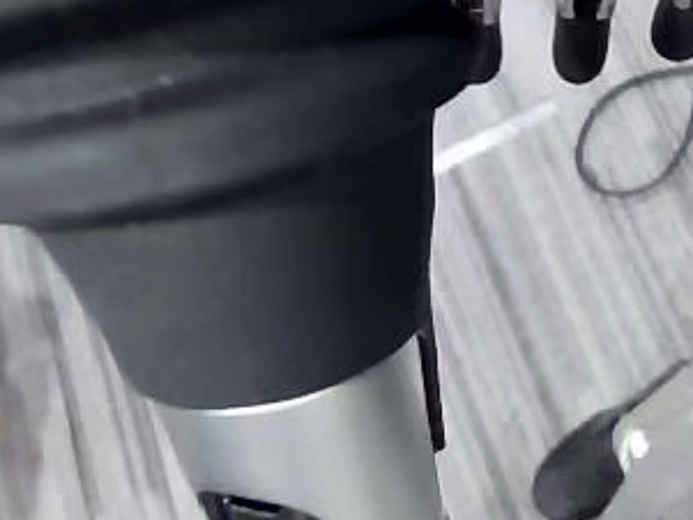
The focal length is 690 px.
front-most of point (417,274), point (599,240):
point (417,274)
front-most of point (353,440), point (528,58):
point (353,440)
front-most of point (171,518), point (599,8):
point (599,8)
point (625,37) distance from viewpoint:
622 millimeters
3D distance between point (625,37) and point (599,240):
199 millimeters
